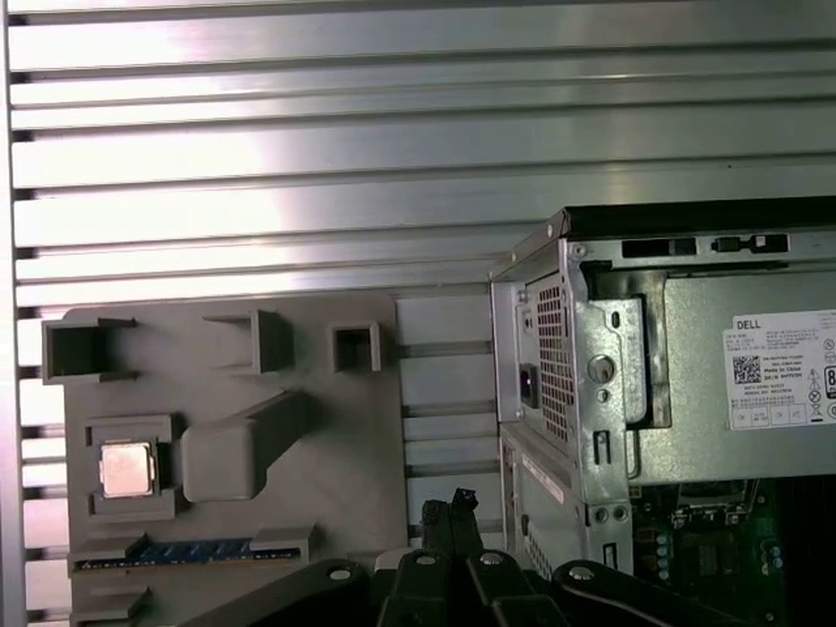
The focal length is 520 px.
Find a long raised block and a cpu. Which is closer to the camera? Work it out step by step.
Long raised block: at (242, 451), depth ~ 20.0 cm
Cpu: at (126, 468), depth ~ 32.3 cm
Comparison: 20.0 < 32.3
Closer: long raised block
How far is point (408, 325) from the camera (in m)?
0.348
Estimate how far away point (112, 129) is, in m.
0.350
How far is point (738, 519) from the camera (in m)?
0.329
